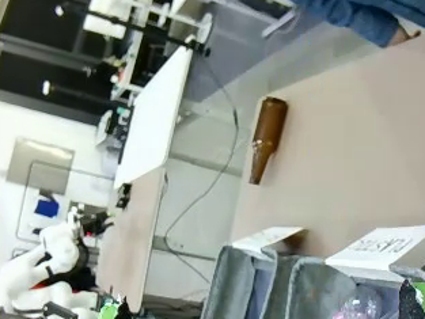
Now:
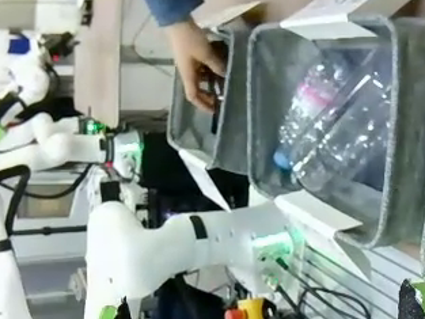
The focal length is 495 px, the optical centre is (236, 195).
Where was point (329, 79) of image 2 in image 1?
[363, 313]
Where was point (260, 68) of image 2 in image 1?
[299, 295]
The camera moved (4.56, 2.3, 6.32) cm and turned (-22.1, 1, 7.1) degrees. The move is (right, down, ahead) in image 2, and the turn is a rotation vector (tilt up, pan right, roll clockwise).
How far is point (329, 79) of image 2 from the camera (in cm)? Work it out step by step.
Match in image 1: (363, 313)
Lens distortion: too large to triangulate
Depth by eye: about 56.5 cm
